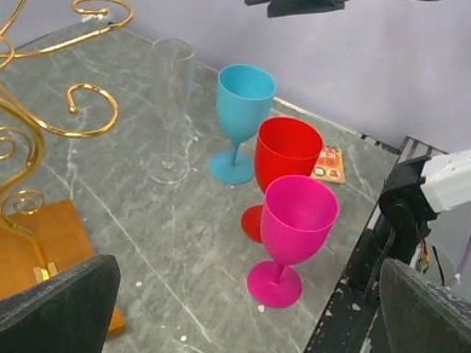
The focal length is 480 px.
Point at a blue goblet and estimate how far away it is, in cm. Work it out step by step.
Pixel: (247, 87)
Edges: (237, 183), (248, 65)
Size in pixels = √((248 − 237)² + (183 − 65)²) = 119 px
Real size ≈ 18.3 cm
Distance = focal length × real size / size in pixels = 480 × 18.3 / 119 = 73.8 cm
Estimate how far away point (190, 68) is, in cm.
63.5
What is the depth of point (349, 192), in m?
0.787
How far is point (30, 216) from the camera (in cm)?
61.7
